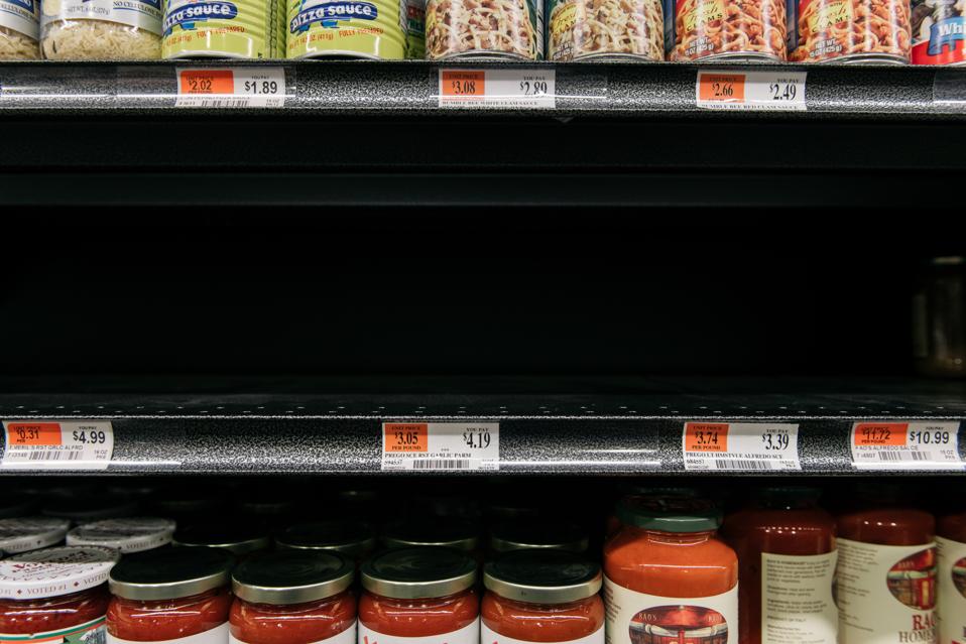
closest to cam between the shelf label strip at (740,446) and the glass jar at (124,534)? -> The shelf label strip.
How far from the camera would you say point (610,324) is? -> 77.8 centimeters.
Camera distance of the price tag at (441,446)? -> 48.9 centimeters.
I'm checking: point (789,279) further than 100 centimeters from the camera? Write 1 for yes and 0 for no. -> 0
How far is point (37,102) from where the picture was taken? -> 46.8 centimeters.
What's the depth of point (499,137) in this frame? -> 56.8 centimeters.
